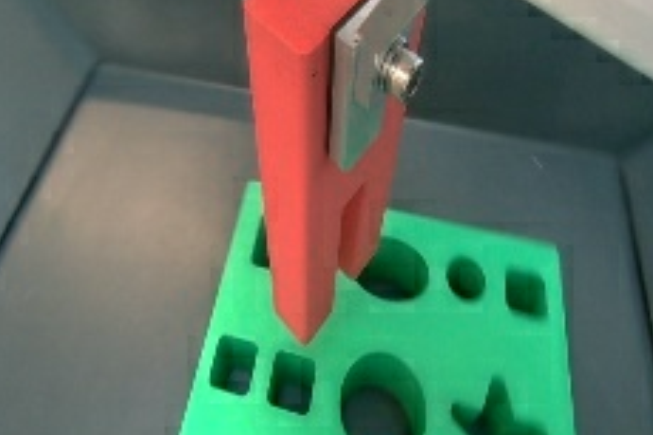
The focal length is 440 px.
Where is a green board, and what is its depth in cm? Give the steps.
Pixel: (430, 416)
Opposite edges: (197, 373), (569, 373)
Apparent size = 569 - 197 = 372 px
Real size ≈ 23.5 cm
Distance from the camera = focal length × real size / apparent size = 440 × 23.5 / 372 = 27.8 cm
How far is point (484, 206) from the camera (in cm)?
39.1
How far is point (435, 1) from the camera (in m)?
0.375
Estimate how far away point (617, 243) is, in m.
0.369
